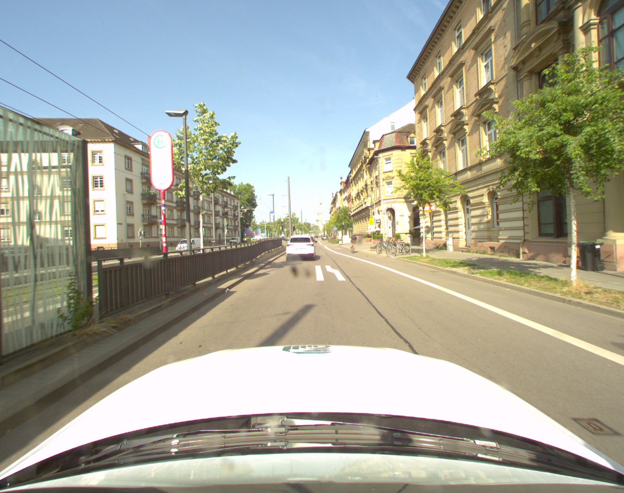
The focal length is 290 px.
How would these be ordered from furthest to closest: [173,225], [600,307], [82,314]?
[173,225], [600,307], [82,314]

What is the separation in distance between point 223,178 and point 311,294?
512 centimetres

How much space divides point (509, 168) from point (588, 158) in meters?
1.66

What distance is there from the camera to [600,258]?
31.8 feet

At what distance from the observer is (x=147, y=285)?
5.39 metres

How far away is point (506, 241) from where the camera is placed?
15171 millimetres

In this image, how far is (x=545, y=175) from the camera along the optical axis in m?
7.89

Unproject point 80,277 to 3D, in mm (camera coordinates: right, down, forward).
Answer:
(-3212, 419, 3970)

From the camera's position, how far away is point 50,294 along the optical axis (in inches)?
138

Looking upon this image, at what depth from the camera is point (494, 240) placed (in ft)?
54.4

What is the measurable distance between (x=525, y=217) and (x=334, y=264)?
906cm

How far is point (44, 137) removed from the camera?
348 centimetres

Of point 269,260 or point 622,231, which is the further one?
point 269,260

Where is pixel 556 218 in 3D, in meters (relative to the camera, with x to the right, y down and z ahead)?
(9.77, -1.13, 11.99)

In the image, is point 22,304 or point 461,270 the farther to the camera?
point 461,270

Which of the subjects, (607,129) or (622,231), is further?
(622,231)

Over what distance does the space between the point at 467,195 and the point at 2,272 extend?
2146cm

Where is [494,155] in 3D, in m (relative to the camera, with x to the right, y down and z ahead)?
(5.79, -2.86, 9.38)

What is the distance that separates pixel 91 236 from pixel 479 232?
18827 mm

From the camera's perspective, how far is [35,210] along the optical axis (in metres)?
3.27

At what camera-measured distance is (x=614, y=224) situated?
943 cm

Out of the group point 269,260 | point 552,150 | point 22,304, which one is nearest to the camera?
point 22,304

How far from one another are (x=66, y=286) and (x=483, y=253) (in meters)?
18.6
